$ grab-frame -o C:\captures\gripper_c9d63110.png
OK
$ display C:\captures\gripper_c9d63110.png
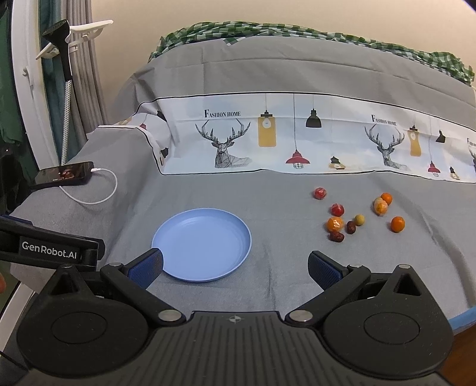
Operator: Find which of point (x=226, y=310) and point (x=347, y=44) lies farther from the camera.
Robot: point (x=347, y=44)
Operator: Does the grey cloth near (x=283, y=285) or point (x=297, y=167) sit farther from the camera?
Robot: point (x=297, y=167)
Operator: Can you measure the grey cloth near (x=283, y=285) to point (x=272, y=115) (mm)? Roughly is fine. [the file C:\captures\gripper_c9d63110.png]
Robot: 565 mm
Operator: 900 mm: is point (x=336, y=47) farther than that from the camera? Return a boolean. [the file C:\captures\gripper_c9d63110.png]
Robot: false
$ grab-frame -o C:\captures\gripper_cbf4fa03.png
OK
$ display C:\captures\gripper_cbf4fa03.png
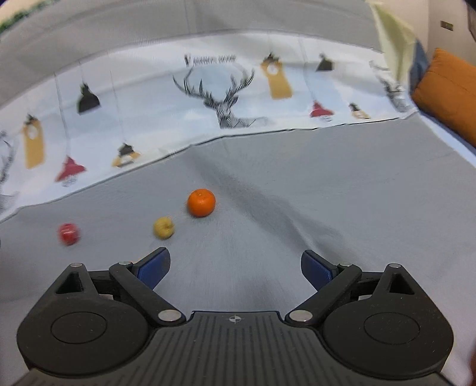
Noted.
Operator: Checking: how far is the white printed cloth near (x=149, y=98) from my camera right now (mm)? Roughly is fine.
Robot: 409 mm
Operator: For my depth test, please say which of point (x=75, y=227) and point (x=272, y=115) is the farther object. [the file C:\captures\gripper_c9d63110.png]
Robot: point (x=272, y=115)
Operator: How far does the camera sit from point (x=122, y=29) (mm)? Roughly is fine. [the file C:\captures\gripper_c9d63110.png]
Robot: 712 mm
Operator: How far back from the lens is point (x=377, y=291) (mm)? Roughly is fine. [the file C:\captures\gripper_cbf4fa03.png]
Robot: 64 mm
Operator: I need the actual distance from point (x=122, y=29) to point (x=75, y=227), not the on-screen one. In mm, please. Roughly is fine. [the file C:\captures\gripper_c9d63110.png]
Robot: 972 mm
